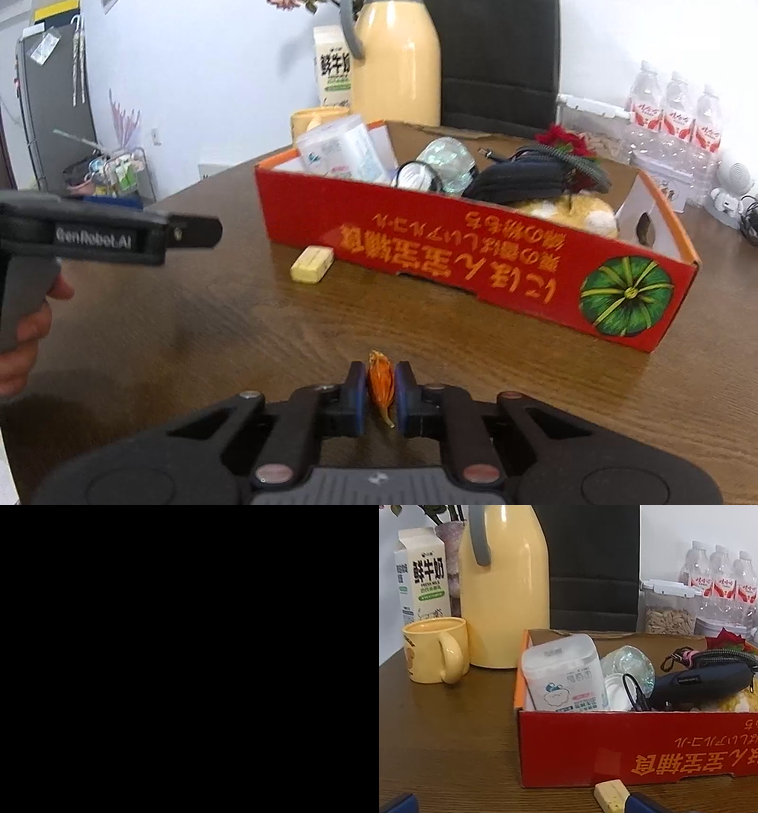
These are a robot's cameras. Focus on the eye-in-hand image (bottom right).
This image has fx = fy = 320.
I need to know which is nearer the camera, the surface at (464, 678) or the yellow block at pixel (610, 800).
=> The yellow block at pixel (610, 800)
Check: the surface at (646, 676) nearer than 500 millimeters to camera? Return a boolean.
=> True
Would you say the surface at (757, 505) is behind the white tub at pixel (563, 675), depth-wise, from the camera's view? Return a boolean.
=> True
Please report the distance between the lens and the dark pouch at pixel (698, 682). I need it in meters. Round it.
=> Around 0.30 meters
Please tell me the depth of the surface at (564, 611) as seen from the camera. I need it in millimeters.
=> Around 613 millimeters
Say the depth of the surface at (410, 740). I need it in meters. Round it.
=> Around 0.30 meters
